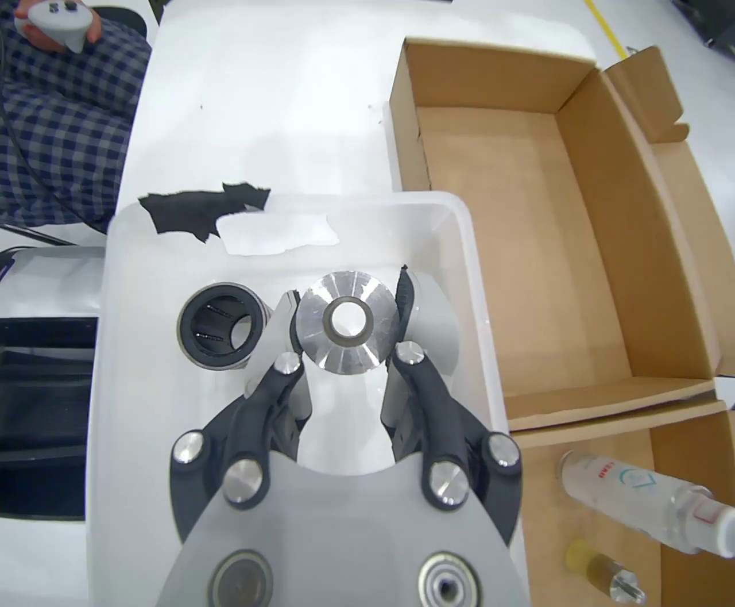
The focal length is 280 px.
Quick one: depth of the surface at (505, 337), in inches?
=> 9.3 in
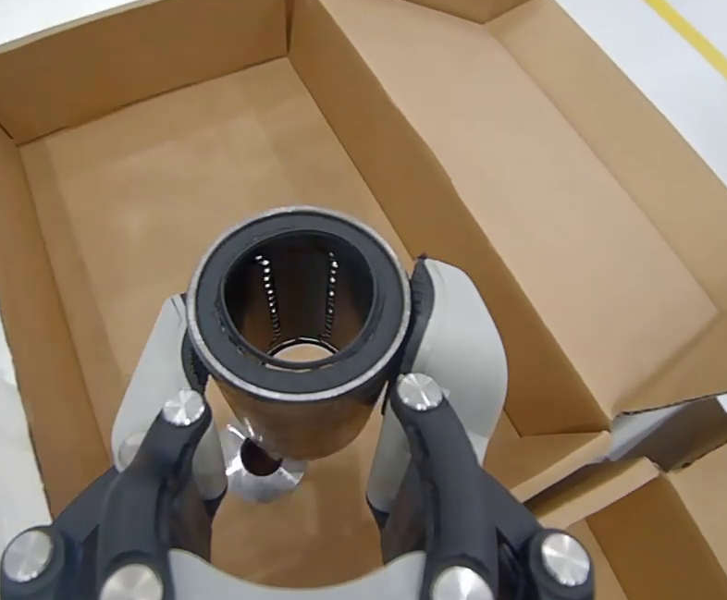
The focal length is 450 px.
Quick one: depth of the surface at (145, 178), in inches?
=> 10.6 in
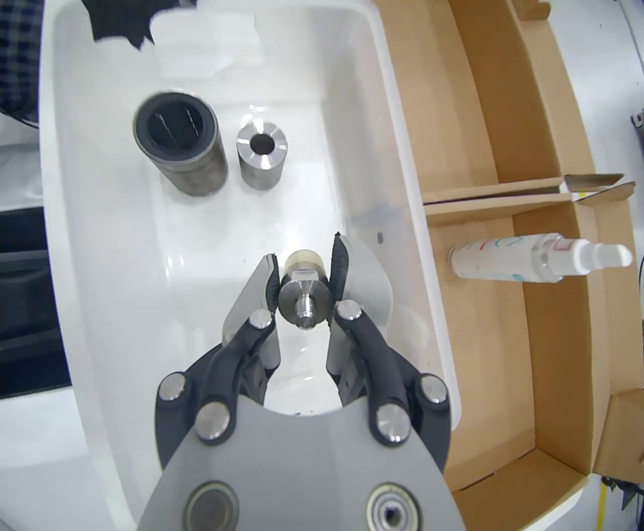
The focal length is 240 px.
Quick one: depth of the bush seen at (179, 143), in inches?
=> 6.9 in
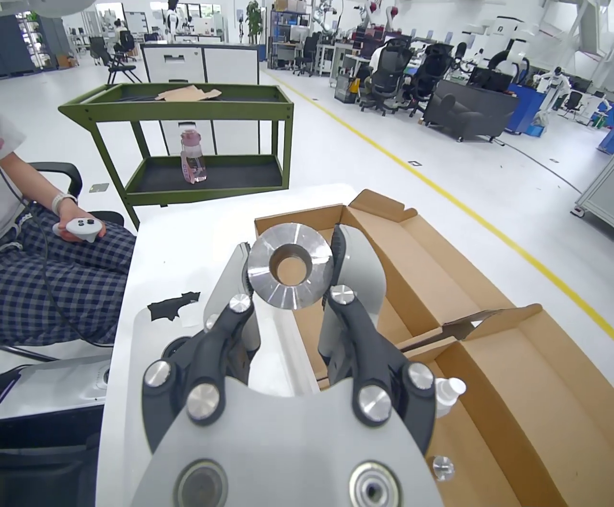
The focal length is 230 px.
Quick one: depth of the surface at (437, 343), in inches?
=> 11.9 in
